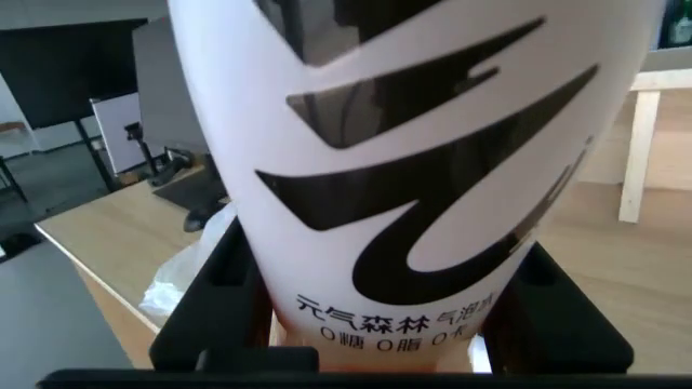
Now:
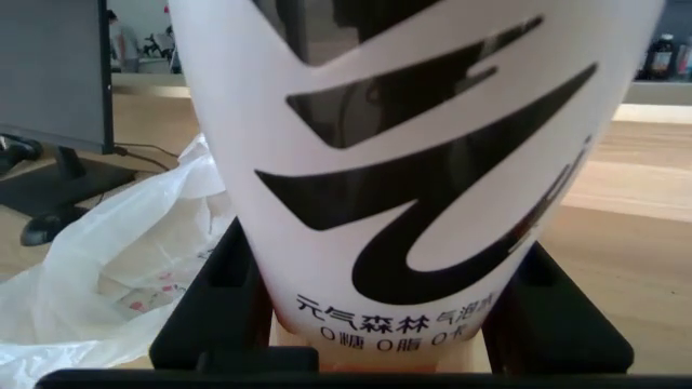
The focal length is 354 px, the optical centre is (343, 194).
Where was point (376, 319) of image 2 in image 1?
on the gripper
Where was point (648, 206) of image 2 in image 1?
out of view
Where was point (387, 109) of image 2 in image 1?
on the gripper
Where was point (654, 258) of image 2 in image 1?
out of view
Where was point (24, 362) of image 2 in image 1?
hidden
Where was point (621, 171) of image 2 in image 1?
out of view
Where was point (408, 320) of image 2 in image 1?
on the gripper
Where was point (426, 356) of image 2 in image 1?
on the gripper
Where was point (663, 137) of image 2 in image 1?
out of view
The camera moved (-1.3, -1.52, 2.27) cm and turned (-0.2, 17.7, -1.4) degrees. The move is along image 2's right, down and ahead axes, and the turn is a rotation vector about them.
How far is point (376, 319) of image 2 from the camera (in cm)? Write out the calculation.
Match in image 1: it moves with the camera, so can't triangulate
Depth ~ 7.0 cm
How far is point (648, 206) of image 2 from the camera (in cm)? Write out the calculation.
Match in image 1: out of view, so can't triangulate
Depth ~ 42.3 cm
